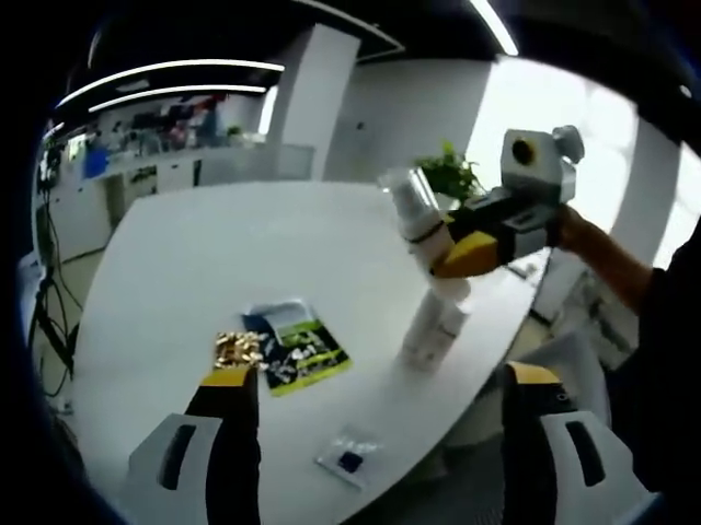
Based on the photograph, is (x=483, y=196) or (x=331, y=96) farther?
(x=331, y=96)

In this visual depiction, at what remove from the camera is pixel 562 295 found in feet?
5.524

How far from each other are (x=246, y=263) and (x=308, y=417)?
33.5 cm

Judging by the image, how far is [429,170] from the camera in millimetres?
1021

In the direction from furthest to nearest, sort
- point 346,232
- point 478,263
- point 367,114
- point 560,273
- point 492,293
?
point 367,114
point 560,273
point 346,232
point 492,293
point 478,263

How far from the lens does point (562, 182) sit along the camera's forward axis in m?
0.137

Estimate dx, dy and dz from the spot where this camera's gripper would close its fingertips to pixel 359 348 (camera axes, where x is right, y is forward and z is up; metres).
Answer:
(-0.016, 0.201, -0.064)

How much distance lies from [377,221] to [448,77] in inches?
98.57

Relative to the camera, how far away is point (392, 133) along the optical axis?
2.610 meters

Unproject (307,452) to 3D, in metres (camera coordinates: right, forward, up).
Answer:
(-0.068, 0.179, -0.190)

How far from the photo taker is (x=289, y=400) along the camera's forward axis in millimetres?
227

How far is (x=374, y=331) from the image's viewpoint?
0.362 meters

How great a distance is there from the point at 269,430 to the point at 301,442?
0.037 metres

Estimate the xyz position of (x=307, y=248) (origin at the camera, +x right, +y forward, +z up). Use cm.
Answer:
(-15.6, 53.7, 4.9)

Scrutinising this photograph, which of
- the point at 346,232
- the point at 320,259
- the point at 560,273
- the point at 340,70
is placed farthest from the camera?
the point at 340,70

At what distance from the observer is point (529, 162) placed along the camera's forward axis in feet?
0.507

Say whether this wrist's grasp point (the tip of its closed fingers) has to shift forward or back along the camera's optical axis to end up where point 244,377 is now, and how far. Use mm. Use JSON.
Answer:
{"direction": "back", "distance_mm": 36}

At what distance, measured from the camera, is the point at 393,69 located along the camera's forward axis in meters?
2.237

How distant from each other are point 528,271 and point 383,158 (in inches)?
99.80

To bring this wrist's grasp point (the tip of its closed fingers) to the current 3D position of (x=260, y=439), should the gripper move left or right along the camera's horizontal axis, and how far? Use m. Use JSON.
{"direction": "left", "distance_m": 0.116}

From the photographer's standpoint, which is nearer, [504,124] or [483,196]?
[483,196]

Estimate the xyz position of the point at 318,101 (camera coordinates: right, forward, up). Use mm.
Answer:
(-634, 2124, 1946)

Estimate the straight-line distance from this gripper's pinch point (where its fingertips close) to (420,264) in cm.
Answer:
7.5

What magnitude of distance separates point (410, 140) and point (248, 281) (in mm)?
2746

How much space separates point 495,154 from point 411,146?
103.4cm

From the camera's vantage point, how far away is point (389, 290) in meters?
0.471
